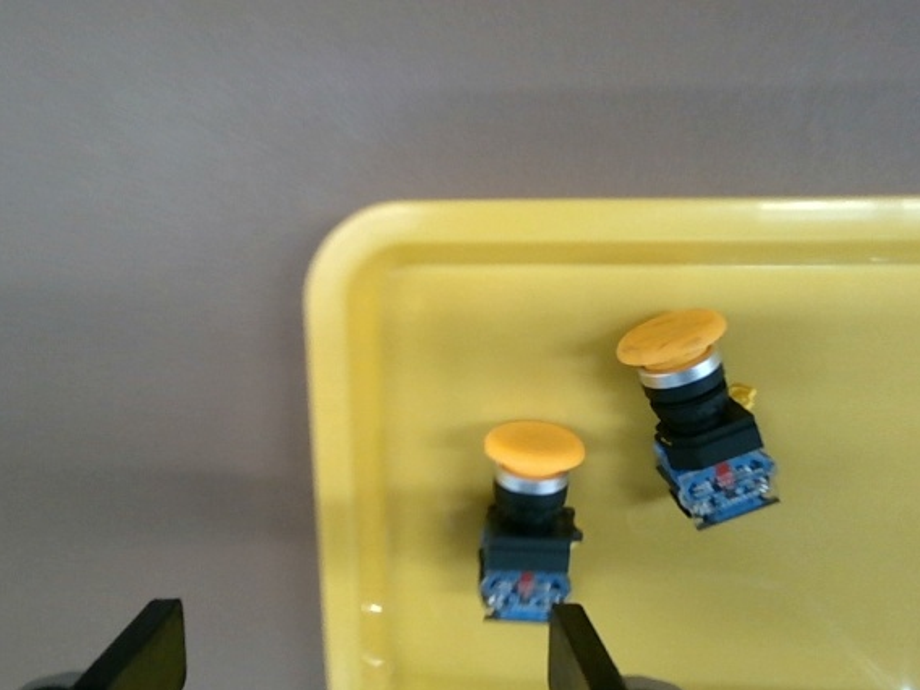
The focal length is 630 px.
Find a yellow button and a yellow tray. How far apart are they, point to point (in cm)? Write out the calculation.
Yellow button: at (532, 449), depth: about 24.2 cm
Yellow tray: at (464, 316), depth: about 25.7 cm
Offset across the image: about 5.8 cm
Depth offset = 25.7 - 24.2 = 1.5 cm
Straight-line distance = sqrt(offset across the image^2 + depth offset^2) = sqrt(5.8^2 + 1.5^2) = 6.0 cm
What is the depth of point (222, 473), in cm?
28.2
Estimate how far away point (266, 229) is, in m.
0.252
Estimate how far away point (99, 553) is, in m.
0.297
